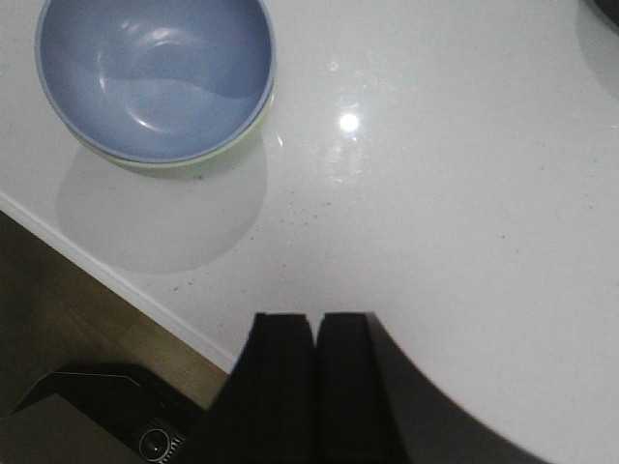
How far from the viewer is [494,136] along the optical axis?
350 millimetres

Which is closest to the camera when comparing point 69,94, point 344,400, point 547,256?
point 344,400

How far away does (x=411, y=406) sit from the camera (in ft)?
0.260

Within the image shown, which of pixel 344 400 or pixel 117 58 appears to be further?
pixel 117 58

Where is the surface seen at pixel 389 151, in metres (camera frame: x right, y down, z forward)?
(0.060, -0.050, 0.344)

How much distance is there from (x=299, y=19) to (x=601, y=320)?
307mm

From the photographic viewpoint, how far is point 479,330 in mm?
300

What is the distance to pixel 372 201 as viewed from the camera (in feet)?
1.080

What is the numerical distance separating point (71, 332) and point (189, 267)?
83.9 cm

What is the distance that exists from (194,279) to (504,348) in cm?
19.8

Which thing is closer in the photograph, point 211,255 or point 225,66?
point 211,255

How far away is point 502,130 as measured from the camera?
0.352m

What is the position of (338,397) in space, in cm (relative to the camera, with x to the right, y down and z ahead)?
(0.6, 3.2, 8.5)

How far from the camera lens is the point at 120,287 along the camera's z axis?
0.304m

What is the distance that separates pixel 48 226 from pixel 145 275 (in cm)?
7.4

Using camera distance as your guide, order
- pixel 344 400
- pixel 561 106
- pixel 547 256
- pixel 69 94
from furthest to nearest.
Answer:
pixel 561 106 → pixel 547 256 → pixel 69 94 → pixel 344 400

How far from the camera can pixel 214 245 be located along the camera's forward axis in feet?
1.034

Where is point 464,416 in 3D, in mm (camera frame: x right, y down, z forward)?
(26, 32, 79)

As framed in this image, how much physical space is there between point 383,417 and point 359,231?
24.3 cm

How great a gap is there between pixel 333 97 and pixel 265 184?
88 millimetres

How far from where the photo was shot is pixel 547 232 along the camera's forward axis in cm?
32.4

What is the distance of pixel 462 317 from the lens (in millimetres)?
302
